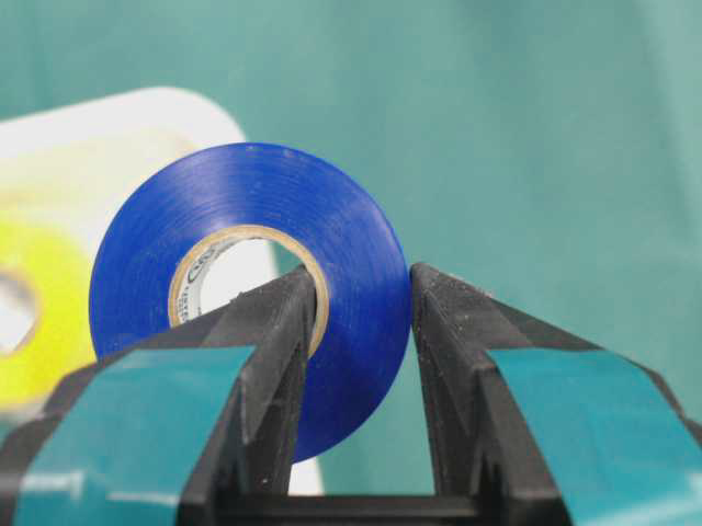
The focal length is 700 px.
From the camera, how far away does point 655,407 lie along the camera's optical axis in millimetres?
77

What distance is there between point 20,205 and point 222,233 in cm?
16.9

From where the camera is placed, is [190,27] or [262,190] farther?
[190,27]

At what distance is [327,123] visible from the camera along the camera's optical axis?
0.900ft

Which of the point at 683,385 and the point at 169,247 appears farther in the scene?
the point at 683,385

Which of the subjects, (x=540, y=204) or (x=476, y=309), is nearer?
(x=476, y=309)

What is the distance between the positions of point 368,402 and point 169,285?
4.9 centimetres

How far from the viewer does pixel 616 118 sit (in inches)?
10.27

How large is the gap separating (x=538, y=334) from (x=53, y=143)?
0.194 meters

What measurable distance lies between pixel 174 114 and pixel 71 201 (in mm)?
73

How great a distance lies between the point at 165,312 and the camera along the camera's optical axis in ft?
0.484

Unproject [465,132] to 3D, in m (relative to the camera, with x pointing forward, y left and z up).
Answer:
(0.268, -0.048, 0.049)

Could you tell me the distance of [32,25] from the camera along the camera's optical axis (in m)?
0.290

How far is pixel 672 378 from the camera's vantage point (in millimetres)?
257

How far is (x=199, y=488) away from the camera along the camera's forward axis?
0.070 m

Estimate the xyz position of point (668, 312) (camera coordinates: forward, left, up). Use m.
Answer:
(0.258, -0.121, -0.020)

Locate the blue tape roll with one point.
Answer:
[247, 279]

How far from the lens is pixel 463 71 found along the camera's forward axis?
268 mm
